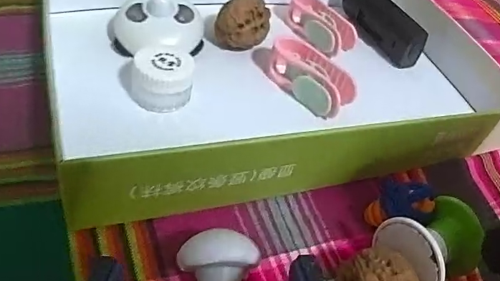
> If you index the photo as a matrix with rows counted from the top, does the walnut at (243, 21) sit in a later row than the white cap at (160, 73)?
No
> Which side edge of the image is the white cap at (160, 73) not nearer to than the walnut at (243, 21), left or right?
Right
